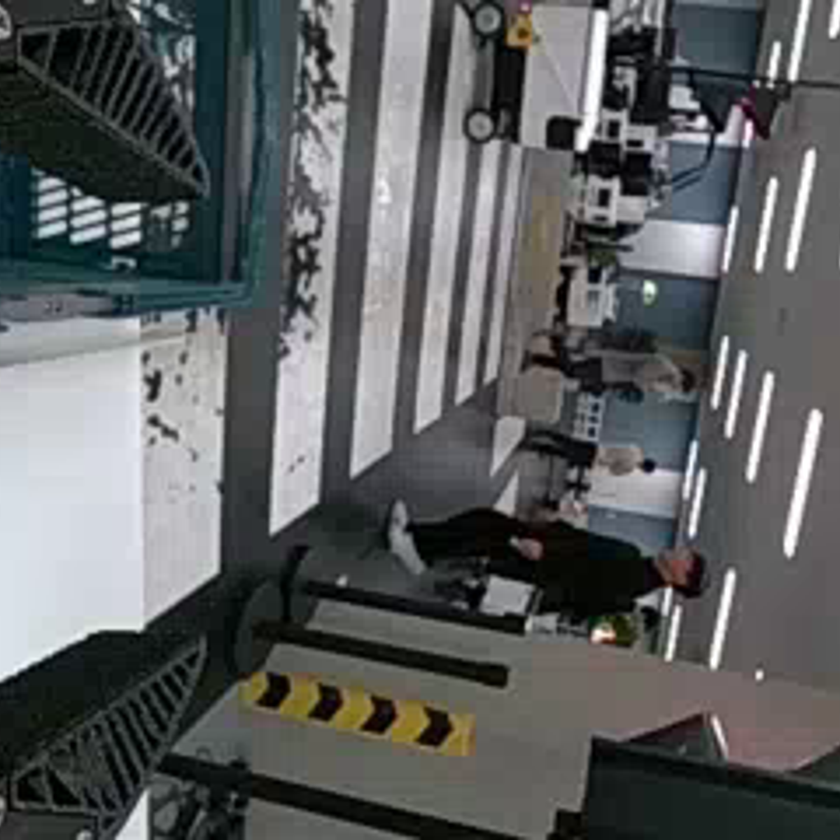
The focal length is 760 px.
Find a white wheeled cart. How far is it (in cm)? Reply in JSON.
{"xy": [544, 40], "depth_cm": 405.7}
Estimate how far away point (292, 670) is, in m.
2.676
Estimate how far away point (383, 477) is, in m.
3.795
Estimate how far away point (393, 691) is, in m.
2.664
